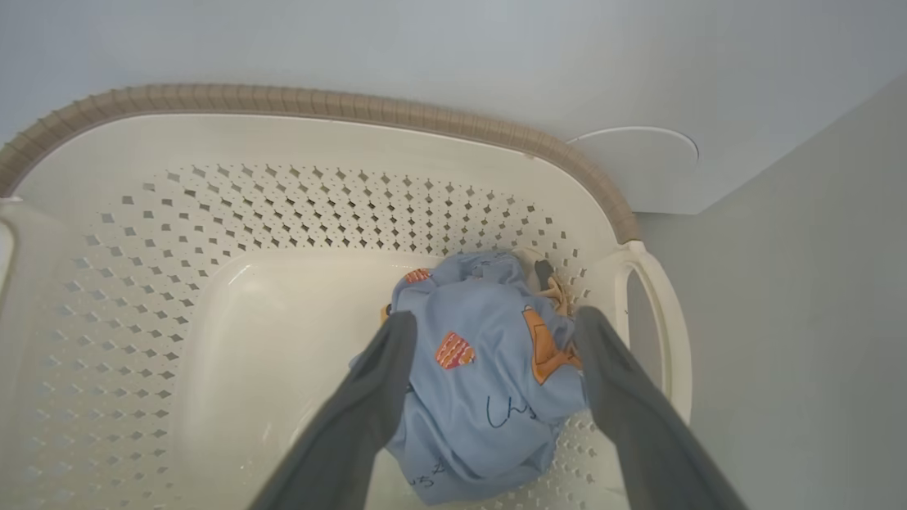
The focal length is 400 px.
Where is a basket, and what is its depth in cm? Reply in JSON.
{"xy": [174, 353], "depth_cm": 25.2}
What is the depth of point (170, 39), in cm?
15.2
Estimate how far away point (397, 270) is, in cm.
30.0
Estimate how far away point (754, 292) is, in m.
0.33
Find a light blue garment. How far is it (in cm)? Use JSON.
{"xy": [472, 443], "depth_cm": 19.8}
